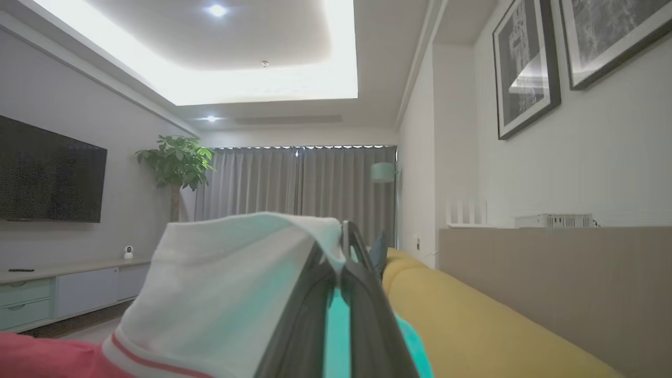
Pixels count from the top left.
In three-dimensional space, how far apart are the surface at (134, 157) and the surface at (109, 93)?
0.67 meters
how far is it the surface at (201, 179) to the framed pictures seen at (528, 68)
3.24 meters
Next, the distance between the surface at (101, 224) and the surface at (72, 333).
1.02 meters
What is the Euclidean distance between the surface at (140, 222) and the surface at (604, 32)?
3.83 meters
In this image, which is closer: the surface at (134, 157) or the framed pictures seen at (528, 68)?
the framed pictures seen at (528, 68)
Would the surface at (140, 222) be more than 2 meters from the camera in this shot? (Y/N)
Y
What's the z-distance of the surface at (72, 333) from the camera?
1.92 meters
